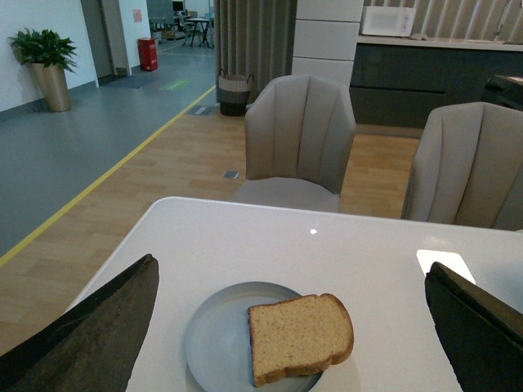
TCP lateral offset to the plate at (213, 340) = Left 7.7 centimeters.
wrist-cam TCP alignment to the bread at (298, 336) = Right 4.3 centimeters / down 31.5 centimeters.
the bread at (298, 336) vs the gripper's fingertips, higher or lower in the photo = Lower.
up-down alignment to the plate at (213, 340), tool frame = Down 34.2 centimeters.
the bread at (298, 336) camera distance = 44.5 centimeters.
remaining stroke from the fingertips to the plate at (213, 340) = 23.0 centimeters.
